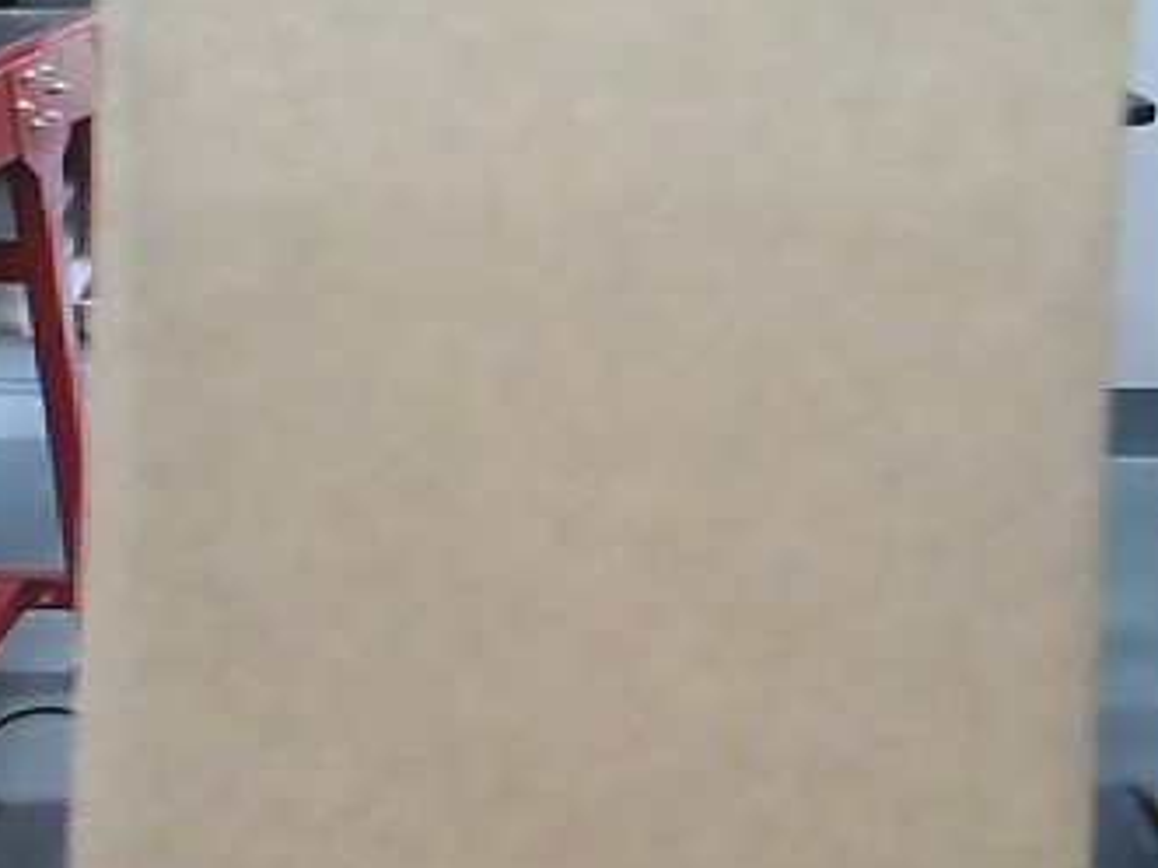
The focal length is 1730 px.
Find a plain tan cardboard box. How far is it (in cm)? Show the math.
Pixel: (620, 33)
Edge pixels: (98, 477), (1099, 501)
Span in pixels = sqrt((1099 - 98)^2 + (501 - 477)^2) = 1001 px
Physical span ≈ 4.7 cm
Distance from the camera = focal length * physical span / span in pixels = 1730 * 4.7 / 1001 = 8.1 cm
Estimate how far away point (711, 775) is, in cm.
8.3
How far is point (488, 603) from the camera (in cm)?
8.4
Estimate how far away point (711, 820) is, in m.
0.083
